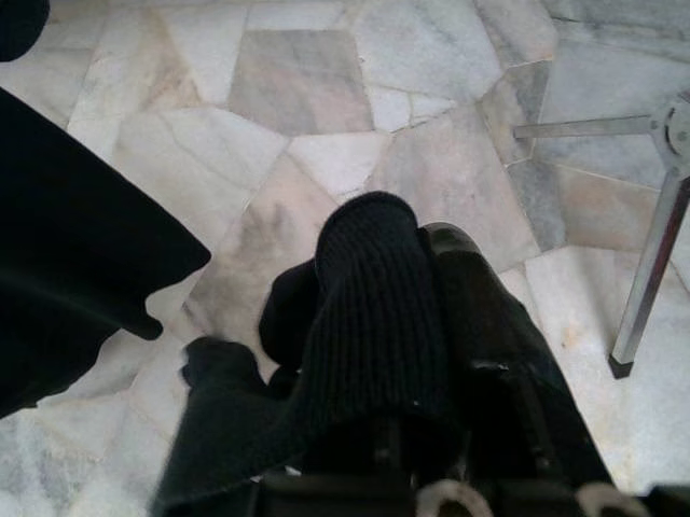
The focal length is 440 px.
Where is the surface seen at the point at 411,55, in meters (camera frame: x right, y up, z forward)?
(0.132, 0.397, 0.864)

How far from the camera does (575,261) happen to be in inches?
28.28

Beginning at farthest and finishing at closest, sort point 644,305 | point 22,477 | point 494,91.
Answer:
point 494,91 → point 22,477 → point 644,305

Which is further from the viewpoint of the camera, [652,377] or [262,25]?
[262,25]

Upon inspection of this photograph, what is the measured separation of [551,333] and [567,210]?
0.218 m

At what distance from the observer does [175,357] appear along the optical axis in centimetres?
69.9

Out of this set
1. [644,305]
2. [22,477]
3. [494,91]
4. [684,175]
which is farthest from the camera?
[494,91]

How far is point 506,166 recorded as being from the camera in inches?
30.73

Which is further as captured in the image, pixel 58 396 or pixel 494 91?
pixel 494 91

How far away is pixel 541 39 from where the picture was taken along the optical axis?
2.822ft

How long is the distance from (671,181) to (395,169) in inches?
16.76

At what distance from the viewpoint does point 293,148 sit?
81.4 centimetres

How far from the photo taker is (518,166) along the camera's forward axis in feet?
2.558

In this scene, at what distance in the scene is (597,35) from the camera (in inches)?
33.69

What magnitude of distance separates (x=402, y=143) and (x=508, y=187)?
8.06 inches

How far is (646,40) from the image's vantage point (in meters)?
0.847

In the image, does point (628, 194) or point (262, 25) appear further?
point (262, 25)

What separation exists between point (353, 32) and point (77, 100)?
0.576m

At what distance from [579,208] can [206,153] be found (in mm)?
678

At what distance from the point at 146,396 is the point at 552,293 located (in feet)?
2.192

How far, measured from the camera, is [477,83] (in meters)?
0.837

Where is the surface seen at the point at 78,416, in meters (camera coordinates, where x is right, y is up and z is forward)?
(-0.418, -0.253, 0.682)

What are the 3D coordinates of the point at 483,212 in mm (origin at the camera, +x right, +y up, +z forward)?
(240, 73, 755)
